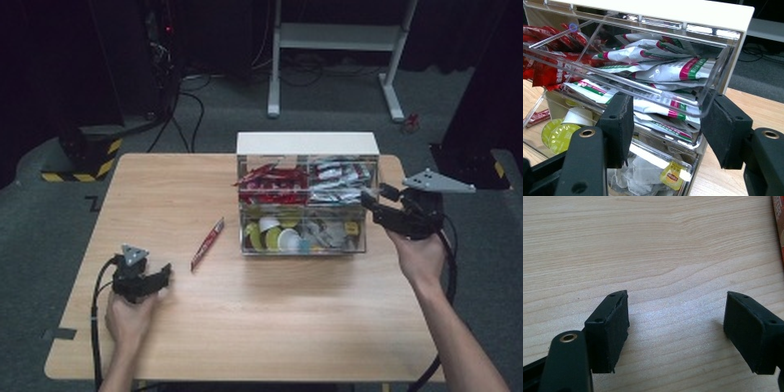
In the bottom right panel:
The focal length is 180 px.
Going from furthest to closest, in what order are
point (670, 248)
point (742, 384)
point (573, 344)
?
point (670, 248), point (742, 384), point (573, 344)

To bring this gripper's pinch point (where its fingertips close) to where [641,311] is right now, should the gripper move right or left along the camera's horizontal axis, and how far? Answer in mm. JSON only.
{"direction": "left", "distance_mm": 22}

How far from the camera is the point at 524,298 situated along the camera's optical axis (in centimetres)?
12.3

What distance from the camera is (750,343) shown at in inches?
2.84

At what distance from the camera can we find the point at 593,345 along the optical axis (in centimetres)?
6.9

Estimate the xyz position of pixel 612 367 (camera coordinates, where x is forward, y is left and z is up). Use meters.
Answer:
(0.072, 0.017, -0.029)

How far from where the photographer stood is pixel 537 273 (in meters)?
0.133

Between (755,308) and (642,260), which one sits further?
(642,260)

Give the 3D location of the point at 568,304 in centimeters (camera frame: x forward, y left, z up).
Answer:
(12.0, 5.7, -0.7)

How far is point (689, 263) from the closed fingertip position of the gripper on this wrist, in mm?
40

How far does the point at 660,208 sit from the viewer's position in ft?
0.549

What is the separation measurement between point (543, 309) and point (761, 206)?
0.206m

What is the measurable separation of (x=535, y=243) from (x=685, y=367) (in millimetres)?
150

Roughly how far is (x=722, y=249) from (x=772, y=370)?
9.9 cm

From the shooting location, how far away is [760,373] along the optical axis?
0.226 feet

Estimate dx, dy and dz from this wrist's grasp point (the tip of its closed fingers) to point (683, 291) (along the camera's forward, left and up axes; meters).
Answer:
(0.009, -0.007, 0.009)

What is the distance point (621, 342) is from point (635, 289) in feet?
0.158

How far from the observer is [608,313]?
0.238ft

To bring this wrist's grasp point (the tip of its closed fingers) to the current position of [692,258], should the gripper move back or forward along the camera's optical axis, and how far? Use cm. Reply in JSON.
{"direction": "forward", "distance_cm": 2.4}

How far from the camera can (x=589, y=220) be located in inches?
6.34

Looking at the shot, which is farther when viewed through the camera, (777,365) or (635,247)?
(635,247)

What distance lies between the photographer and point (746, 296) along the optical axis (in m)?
0.085

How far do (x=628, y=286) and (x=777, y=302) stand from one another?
4.03 inches

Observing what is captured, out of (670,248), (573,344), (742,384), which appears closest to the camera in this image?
(573,344)

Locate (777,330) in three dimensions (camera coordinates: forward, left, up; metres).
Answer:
(0.063, -0.046, -0.013)

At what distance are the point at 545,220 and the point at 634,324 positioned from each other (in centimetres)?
13.1

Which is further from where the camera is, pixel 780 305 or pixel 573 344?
pixel 780 305
